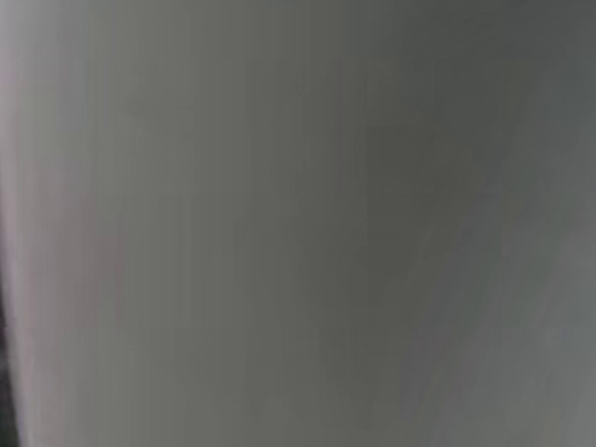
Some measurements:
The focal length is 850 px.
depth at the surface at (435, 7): 44 mm
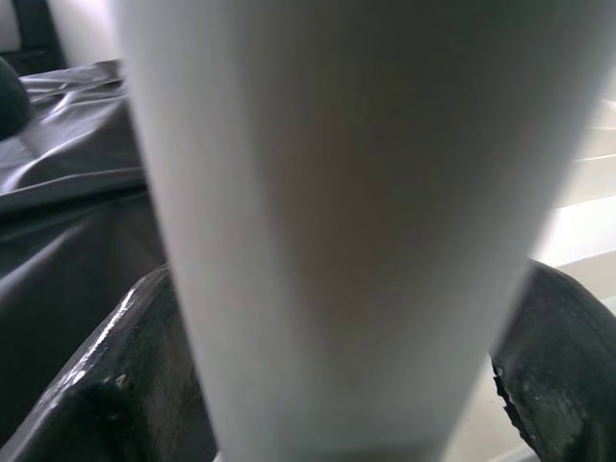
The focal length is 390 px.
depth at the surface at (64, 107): 391 mm
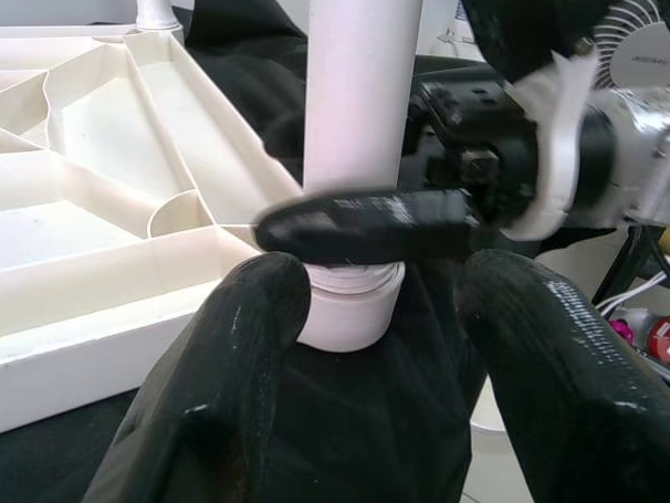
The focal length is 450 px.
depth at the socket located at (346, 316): 195 mm
